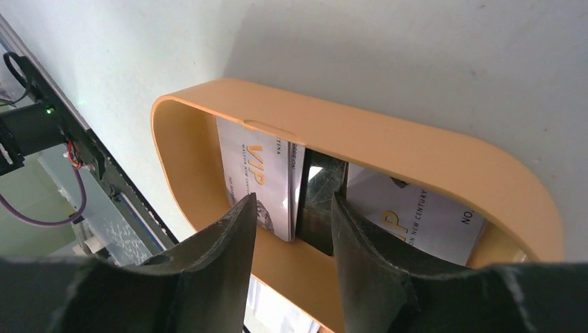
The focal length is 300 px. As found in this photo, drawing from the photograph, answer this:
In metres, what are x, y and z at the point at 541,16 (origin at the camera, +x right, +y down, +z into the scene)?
(0.067, -0.041, 0.081)

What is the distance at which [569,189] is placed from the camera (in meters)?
0.094

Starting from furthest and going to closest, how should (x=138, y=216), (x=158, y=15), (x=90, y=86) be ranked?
(x=138, y=216)
(x=90, y=86)
(x=158, y=15)

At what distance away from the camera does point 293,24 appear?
13.0cm

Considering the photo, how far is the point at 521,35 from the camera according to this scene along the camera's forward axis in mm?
85

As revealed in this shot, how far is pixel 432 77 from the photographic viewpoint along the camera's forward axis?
10.5 centimetres

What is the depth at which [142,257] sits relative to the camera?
1.758 feet

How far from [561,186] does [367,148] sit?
0.210 feet

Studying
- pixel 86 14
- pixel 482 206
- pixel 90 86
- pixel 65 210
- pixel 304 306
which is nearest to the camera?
pixel 482 206

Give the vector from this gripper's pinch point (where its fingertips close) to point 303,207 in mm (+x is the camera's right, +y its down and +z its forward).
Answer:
(5, 6, 17)

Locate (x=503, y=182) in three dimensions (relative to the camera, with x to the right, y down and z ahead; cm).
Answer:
(6.0, 0.4, 8.5)

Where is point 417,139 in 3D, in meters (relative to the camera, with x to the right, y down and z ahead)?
(0.041, -0.009, 0.100)

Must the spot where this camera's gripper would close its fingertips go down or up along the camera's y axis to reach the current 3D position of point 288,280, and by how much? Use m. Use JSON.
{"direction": "down", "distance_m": 0.045}

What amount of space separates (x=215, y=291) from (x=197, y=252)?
0.011 meters

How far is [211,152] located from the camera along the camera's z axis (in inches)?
7.58

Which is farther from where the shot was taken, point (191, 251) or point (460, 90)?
point (460, 90)

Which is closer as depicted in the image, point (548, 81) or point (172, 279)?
point (172, 279)

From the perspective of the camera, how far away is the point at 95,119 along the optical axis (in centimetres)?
36.5

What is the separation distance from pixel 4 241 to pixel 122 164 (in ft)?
5.514

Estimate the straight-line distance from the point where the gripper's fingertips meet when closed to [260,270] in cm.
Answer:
4.8

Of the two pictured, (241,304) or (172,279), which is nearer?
(172,279)

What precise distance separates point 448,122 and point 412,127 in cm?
1.3

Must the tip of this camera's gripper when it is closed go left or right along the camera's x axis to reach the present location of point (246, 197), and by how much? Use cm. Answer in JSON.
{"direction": "left", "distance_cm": 2.1}

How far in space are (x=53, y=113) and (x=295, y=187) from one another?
43.1cm

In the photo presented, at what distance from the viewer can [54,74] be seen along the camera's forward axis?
38.6 cm

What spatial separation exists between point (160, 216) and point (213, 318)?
340mm

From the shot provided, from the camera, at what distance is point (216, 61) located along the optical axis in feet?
0.570
